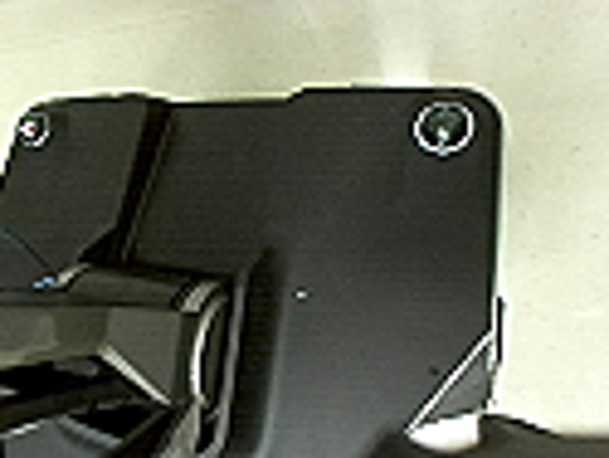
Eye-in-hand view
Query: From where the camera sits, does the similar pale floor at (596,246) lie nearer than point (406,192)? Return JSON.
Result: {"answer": false}
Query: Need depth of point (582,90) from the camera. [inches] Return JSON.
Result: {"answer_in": 27.1}
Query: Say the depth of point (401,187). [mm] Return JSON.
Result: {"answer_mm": 445}
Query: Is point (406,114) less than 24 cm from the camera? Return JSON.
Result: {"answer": false}
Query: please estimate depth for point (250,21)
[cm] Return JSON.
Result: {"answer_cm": 85.5}
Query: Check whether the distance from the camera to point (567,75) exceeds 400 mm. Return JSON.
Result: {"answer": true}
